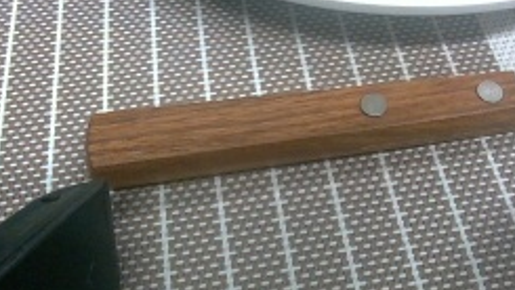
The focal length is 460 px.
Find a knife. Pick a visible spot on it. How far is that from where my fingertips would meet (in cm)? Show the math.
Where the fingertips would meet: pixel (335, 215), depth ≈ 11.4 cm
Knife: pixel (303, 127), depth ≈ 9.9 cm
Ahead = object depth − fingertip depth = 9.9 − 11.4 = -1.5 cm
Right of the fingertips ≈ -0.8 cm
Down from the fingertips ≈ -2.0 cm
Straight-line distance = √(ahead² + right² + down²) = √((-1.5)² + (-0.8)² + (-2.0)²) = 2.6 cm
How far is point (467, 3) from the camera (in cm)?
10.5
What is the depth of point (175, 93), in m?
0.115
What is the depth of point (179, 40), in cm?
12.2
